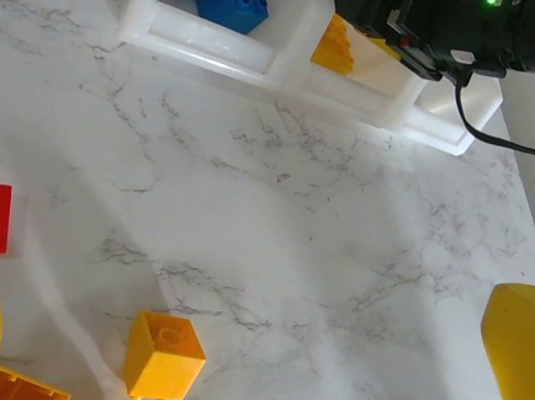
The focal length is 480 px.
> To grasp the yellow lego seen at (165, 357), what opening width is needed? In metres, please. Round it.
0.04
> Check which of the blue lego seen at (233, 3) and the yellow lego seen at (165, 357) is farther from the camera.
blue lego
